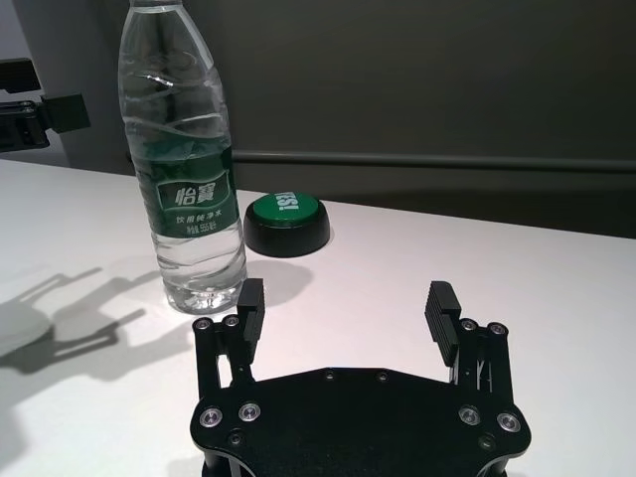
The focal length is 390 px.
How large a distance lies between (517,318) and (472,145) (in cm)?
64.8

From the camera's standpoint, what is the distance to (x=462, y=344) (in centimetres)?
13.3

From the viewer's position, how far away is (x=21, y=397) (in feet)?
0.739

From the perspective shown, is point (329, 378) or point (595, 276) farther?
point (595, 276)

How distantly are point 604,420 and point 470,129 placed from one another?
2.365ft

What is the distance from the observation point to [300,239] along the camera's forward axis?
0.350 meters

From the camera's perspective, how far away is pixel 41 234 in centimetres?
39.1

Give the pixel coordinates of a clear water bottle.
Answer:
(184, 168)

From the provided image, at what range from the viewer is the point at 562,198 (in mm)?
882

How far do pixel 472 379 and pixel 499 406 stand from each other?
21mm

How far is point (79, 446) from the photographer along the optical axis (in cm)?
19.9

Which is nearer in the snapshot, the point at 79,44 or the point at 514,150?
the point at 79,44

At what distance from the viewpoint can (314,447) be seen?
0.300ft

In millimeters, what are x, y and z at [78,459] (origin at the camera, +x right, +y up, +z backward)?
(-121, -108, -193)

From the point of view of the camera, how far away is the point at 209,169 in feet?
0.769

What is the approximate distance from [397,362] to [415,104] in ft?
2.258

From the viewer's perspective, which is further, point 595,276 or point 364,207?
point 364,207

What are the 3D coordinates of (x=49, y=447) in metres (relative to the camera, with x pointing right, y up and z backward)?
(-0.139, -0.105, -0.199)
